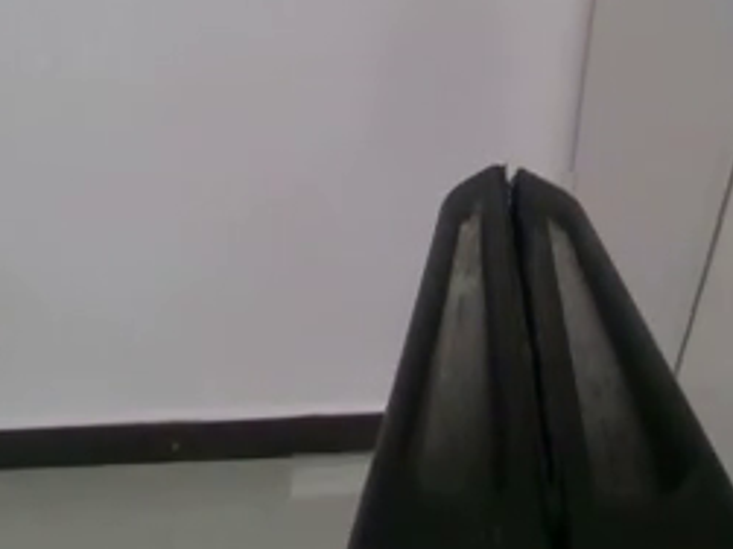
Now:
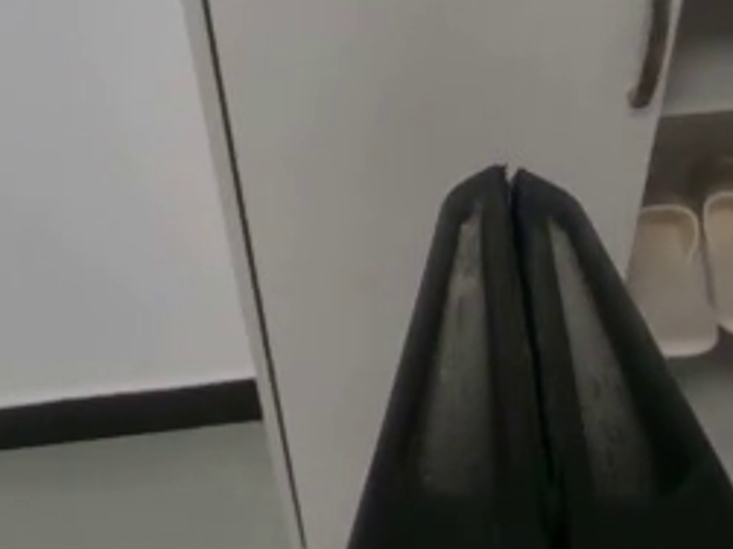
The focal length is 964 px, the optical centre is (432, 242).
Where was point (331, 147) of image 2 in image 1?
out of view
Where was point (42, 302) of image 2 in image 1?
[317, 318]
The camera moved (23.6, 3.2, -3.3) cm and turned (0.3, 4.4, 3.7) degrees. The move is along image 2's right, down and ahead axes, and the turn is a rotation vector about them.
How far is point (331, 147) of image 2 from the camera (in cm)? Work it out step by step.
In image 1: out of view, so can't triangulate
Depth by eye: about 57.7 cm
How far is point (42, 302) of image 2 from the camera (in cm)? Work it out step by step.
In image 1: (317, 318)
Lens distortion: small
Corrected for the turn = (317, 318) rotated by (-0.3, -4.4, -3.7) degrees = (246, 334)
Shift in x = 246 - 42 = 204 px
Pixels from centre = 246 - 432 = -186 px
Depth = (focal length * move right - pixels from centre * move ahead) / shift = (964 * 23.6 - (-186) * (-3.3)) / 204 = (22750.4 - 613.8) / 204 = 22136.6 / 204 = 108.5 cm
